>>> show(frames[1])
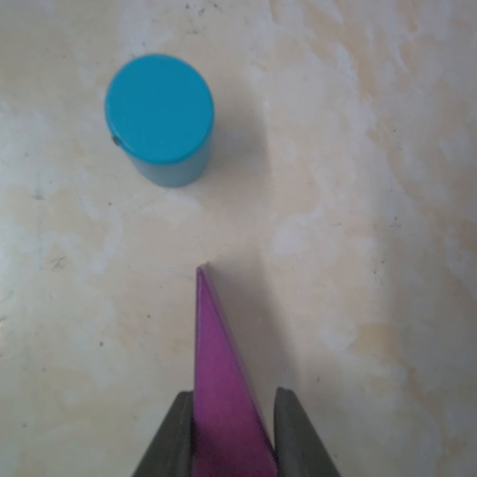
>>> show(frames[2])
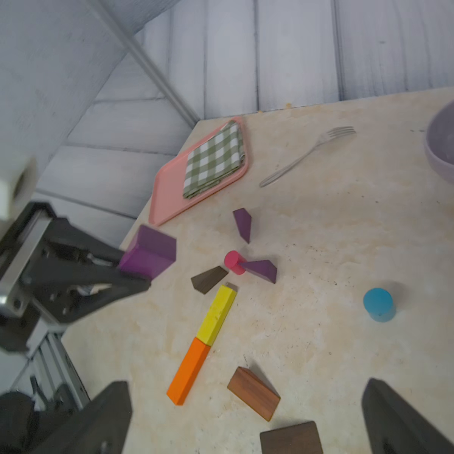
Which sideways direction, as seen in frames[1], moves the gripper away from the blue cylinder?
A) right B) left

A) right

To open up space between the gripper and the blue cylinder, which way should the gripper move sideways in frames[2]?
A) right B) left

B) left

